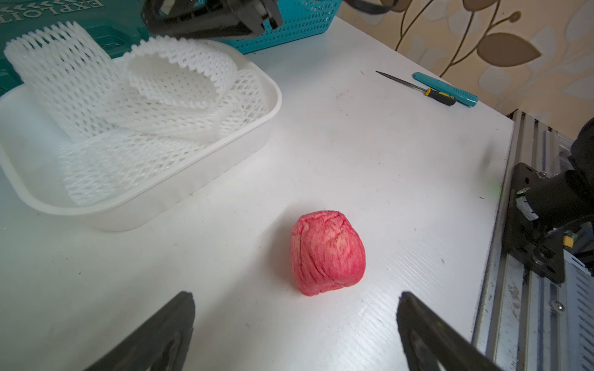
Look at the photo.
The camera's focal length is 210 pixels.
With 90mm more along my pointing direction, would I still be short of the white rectangular plastic tub at (206, 180)?

Yes.

My fingers vs the round red-pink apple at (328, 252): how far apart, left to right? A rough figure will do.

26mm to the right.

Along the line the hand is pointing, how far ahead of the fingertips does the round red-pink apple at (328, 252) lie? A rough figure will do.

62mm.

Would you say the white rectangular plastic tub at (206, 180) is left or right of the gripper?

Left.

